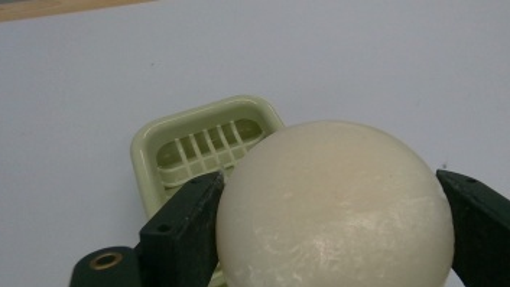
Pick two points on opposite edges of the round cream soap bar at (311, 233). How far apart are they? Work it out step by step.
Actual size ≈ 5.9 cm
Edges: (217, 233), (452, 233)
Apparent size = 452 - 217 = 235 px
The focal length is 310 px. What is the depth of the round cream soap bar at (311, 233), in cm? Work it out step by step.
Depth = focal length · actual size / apparent size = 310 · 5.9 / 235 = 7.8 cm
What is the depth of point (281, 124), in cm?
18.4
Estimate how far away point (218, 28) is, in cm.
27.9
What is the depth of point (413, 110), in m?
0.24
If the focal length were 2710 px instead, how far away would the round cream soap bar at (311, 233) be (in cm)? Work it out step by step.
Depth = focal length · actual size / apparent size = 2710 · 5.9 / 235 = 68.0 cm
